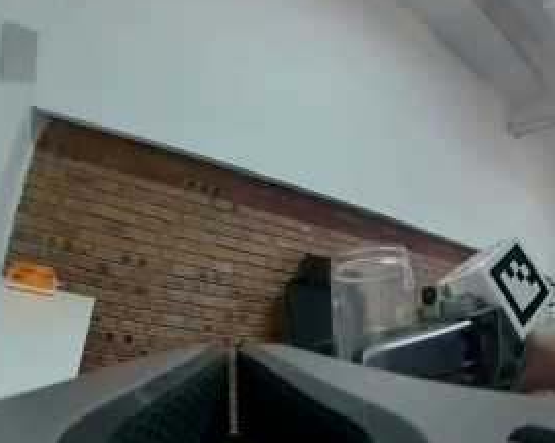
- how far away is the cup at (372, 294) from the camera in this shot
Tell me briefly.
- 0.23 metres or so.
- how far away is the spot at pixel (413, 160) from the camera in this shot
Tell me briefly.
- 1.89 metres or so.
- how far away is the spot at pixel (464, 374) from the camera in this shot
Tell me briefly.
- 0.20 metres or so.
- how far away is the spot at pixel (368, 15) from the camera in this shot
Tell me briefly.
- 1.76 metres or so.
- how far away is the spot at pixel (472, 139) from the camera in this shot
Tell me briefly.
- 2.30 metres or so.
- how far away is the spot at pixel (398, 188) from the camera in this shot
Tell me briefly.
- 1.80 metres or so.
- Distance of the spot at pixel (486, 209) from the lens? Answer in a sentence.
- That's 2.39 metres.
